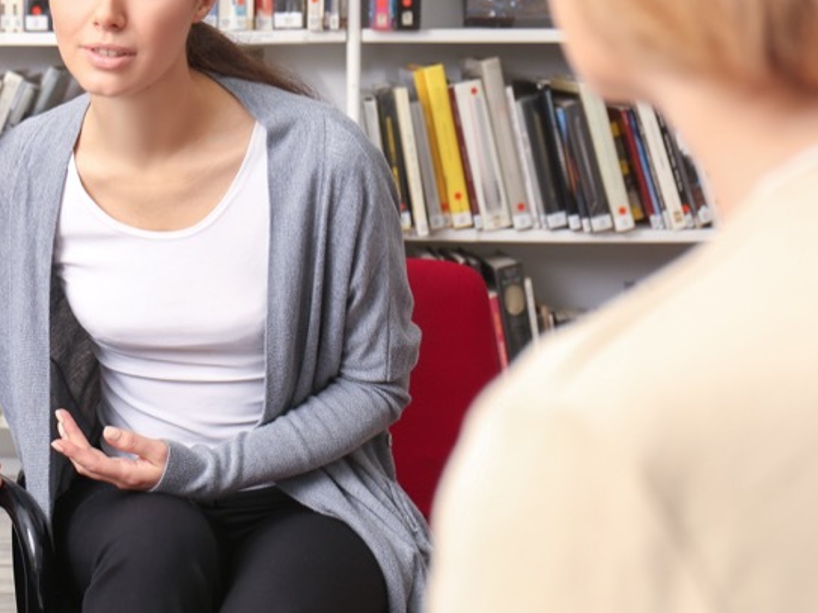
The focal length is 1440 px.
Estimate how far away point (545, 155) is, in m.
3.094
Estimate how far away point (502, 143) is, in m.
3.096
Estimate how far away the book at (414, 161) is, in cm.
307.6
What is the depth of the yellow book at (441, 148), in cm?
308.6
